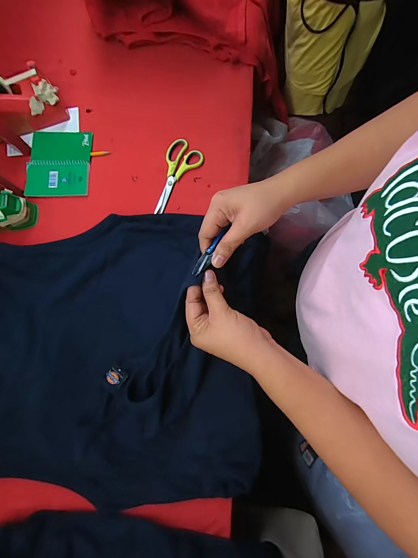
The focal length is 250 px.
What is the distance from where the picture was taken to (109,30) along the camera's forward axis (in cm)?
59.2

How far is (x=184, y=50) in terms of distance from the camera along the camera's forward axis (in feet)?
1.98

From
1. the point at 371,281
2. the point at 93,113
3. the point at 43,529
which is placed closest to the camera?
the point at 371,281

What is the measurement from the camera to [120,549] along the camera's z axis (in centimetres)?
41.8

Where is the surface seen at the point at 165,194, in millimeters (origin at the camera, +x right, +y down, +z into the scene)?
(-97, -187, 556)

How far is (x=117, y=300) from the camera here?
50.8 cm

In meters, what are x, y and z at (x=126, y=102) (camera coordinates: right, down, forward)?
(-0.196, -0.422, 0.600)

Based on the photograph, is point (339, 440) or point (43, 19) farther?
point (43, 19)

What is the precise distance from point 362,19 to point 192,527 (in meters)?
1.19

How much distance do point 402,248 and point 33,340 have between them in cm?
56.8

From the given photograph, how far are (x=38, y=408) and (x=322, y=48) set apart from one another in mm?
1088

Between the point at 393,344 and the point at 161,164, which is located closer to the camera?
the point at 393,344

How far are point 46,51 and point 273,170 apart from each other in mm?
700

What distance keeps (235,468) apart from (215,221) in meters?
0.41

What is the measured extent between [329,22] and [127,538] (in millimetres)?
1208

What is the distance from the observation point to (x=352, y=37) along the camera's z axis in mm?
663

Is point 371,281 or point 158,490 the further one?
point 158,490

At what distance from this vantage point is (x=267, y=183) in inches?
12.08

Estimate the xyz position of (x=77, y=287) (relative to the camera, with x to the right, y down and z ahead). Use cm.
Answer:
(-26.2, 1.7, 50.2)

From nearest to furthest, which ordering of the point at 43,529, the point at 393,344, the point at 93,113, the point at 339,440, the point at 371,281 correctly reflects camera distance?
1. the point at 393,344
2. the point at 371,281
3. the point at 339,440
4. the point at 43,529
5. the point at 93,113

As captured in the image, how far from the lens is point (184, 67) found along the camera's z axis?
60.5 centimetres

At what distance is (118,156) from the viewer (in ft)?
1.87

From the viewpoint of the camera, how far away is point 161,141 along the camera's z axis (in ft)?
1.91
